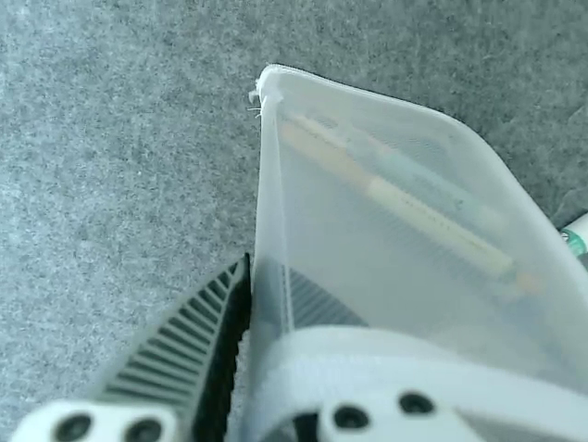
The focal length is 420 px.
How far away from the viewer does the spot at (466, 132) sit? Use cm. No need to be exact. Depth: 26 cm.
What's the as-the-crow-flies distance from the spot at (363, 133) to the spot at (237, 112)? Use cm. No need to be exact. Roughly 10 cm in a straight line.
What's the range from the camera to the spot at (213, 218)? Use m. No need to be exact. Roughly 0.27 m from the viewpoint.
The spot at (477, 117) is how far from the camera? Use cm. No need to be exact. I'd estimate 28 cm.
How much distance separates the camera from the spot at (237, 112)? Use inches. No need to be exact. Maybe 10 in.
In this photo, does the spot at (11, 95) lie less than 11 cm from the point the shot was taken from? No.
